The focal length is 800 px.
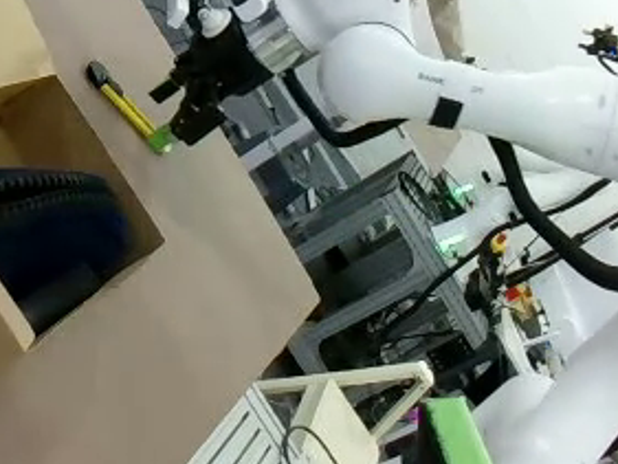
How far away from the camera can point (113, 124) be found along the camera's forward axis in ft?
2.941

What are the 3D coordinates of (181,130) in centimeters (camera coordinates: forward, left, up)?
(91.5, 14.7, 11.8)

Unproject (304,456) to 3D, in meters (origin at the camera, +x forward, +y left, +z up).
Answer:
(1.219, 0.001, -0.350)

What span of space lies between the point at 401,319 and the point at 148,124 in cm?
196.8

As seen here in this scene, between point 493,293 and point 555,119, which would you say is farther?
point 493,293

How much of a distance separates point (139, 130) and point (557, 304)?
2213 millimetres

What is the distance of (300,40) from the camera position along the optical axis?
853mm

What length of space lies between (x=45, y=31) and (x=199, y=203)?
285 mm

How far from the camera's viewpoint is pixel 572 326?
2705mm

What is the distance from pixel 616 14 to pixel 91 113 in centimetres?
369.0

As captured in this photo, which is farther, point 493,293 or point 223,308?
point 493,293

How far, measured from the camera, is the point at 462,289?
2.606 meters

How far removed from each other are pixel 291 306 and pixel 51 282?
0.530 m

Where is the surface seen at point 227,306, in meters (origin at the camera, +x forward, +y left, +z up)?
(0.929, 0.094, -0.088)

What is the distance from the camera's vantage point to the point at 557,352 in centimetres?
275.2

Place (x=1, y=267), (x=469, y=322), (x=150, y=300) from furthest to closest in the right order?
1. (x=469, y=322)
2. (x=150, y=300)
3. (x=1, y=267)

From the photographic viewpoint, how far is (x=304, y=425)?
50.08 inches

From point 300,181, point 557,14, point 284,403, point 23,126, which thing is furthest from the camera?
point 557,14

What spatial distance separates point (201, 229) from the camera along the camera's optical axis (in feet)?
3.156

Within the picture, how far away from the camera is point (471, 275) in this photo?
2.719 m

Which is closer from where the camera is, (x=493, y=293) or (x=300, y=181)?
(x=493, y=293)

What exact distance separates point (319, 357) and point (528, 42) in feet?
7.061

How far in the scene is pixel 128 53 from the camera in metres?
1.018
